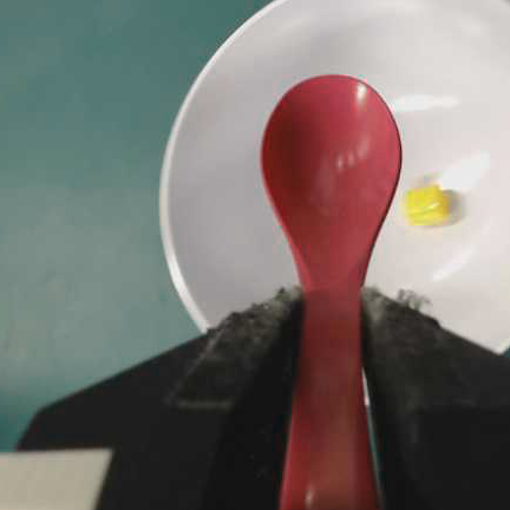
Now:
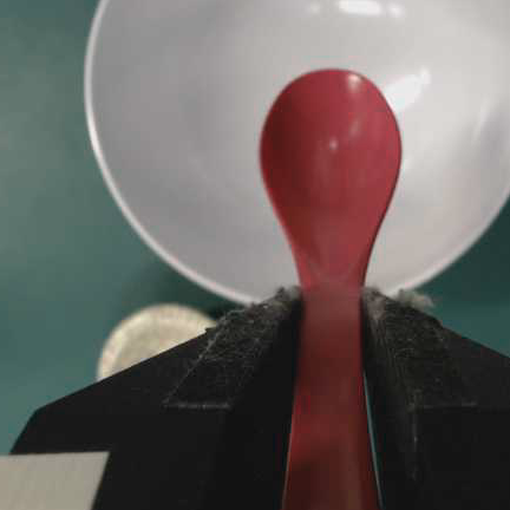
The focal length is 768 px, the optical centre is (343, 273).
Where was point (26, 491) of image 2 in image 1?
on the gripper
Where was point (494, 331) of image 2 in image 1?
out of view
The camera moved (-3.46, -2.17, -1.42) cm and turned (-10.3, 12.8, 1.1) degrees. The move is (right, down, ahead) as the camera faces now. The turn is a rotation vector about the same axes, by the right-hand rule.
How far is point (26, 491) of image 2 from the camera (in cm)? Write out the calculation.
In image 1: it moves with the camera, so can't triangulate
Estimated depth ≈ 7.7 cm
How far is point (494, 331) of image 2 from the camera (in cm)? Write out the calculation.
In image 1: out of view, so can't triangulate
Estimated depth ≈ 33.5 cm
